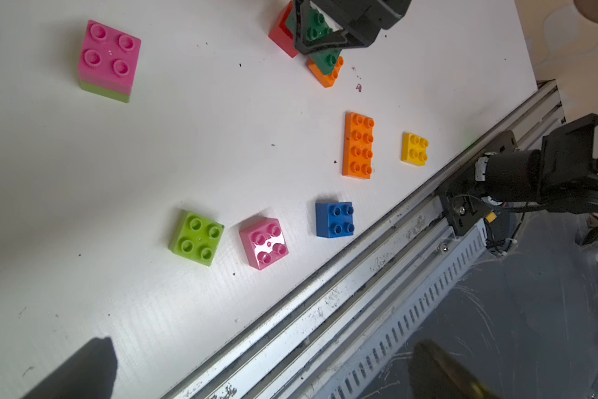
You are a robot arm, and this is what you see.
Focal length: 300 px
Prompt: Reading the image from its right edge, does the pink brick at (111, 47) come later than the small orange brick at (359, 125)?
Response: yes

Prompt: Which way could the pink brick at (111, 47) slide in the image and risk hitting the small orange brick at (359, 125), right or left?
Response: right

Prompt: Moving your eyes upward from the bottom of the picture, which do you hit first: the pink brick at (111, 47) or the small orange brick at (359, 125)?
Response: the small orange brick

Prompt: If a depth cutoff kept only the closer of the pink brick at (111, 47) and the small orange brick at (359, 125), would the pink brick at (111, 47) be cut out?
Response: no

